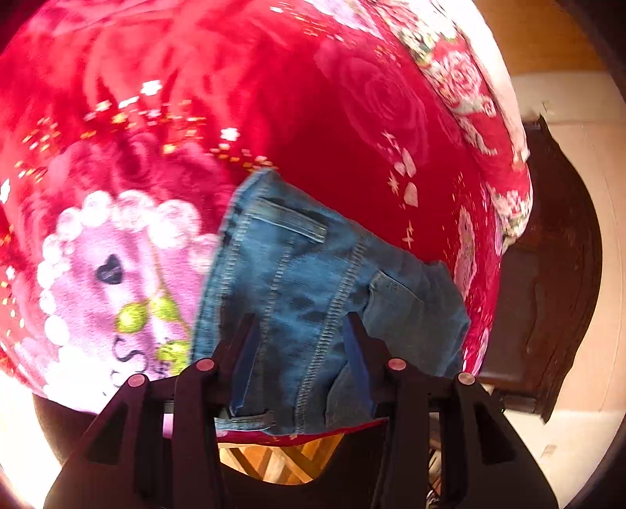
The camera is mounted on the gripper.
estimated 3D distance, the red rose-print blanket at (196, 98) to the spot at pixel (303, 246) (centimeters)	13
